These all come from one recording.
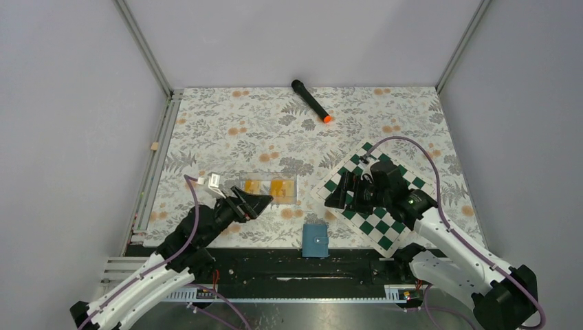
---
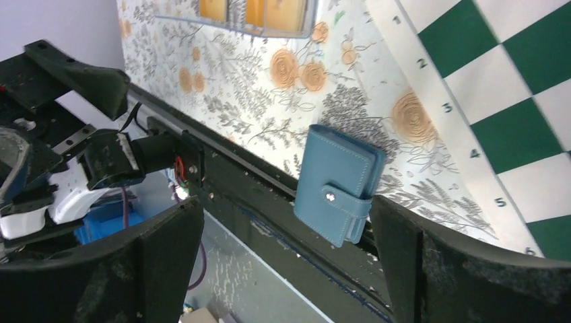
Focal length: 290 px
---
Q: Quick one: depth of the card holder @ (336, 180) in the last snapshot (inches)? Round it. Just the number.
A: 11
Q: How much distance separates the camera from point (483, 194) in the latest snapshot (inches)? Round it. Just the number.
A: 8
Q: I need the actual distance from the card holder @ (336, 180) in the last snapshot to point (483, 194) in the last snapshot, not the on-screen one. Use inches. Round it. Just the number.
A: 5
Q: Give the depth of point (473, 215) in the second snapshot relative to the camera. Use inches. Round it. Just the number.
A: 8
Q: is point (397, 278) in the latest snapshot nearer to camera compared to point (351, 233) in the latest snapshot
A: Yes
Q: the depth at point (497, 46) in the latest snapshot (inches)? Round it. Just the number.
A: 7
